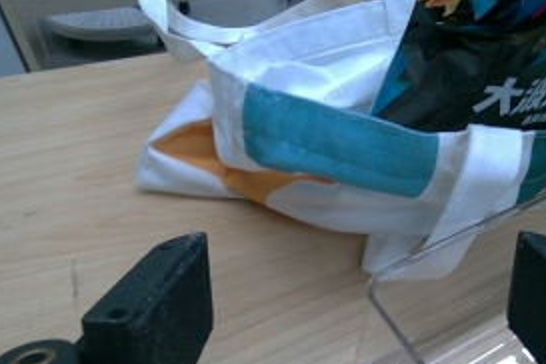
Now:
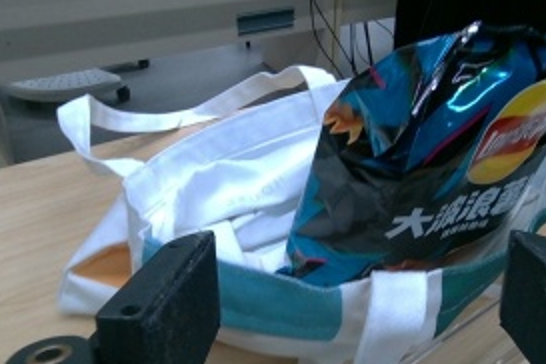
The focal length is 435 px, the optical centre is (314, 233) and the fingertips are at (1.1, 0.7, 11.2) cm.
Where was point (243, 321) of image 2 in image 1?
[336, 168]
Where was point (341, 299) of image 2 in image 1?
[437, 146]
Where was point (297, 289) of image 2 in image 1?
[396, 133]
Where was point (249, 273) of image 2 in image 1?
[350, 116]
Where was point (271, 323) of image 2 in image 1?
[364, 171]
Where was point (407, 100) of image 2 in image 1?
out of view
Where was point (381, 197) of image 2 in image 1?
[478, 60]
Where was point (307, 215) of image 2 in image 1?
[387, 98]
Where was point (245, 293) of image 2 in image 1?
[344, 138]
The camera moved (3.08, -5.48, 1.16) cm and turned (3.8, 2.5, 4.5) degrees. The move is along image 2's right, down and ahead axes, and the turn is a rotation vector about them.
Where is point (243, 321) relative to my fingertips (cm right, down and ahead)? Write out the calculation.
Same point in image 1: (336, 168)
Lens distortion: small
Corrected for the turn = (336, 168) rotated by (-3.8, -2.5, -4.5) degrees = (313, 197)
Parallax in y = 197 - 321 = -124 px
Pixels from centre = 197 - 233 = -36 px
Depth = (focal length * move down - pixels from centre * move ahead) / parallax = (435 * (-5.48) - (-36) * 1.16) / (-124) = (-2383.8 - (-41.76)) / (-124) = -2342.04 / (-124) = 18.9 cm
Right of the camera = (x - centre x) * depth / focal length = (243 - 314) * 18.9 / 435 = -3.1 cm
Down from the camera = (y - centre y) * depth / focal length = (321 - 233) * 18.9 / 435 = 3.8 cm
Offset = (right, down, depth) - fingertips = (-3.1, 3.8, 18.9) - (1.1, 0.7, 11.2) = (-4.2, 3.1, 7.7) cm
Between the fingers? no
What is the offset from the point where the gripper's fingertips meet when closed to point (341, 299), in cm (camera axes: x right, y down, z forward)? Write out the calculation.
Same point in image 1: (437, 146)
Lens distortion: small
Corrected for the turn = (437, 146) rotated by (-3.8, -2.5, -4.5) degrees = (410, 168)
Parallax in y = 168 - 299 = -131 px
Pixels from centre = 168 - 233 = -65 px
Depth = (focal length * move down - pixels from centre * move ahead) / parallax = (435 * (-5.48) - (-65) * 1.16) / (-131) = (-2383.8 - (-75.4)) / (-131) = -2308.4 / (-131) = 17.6 cm
Right of the camera = (x - centre x) * depth / focal length = (341 - 314) * 17.6 / 435 = 1.1 cm
Down from the camera = (y - centre y) * depth / focal length = (299 - 233) * 17.6 / 435 = 2.7 cm
Offset = (right, down, depth) - fingertips = (1.1, 2.7, 17.6) - (1.1, 0.7, 11.2) = (0.0, 2.0, 6.4) cm
Between the fingers? no
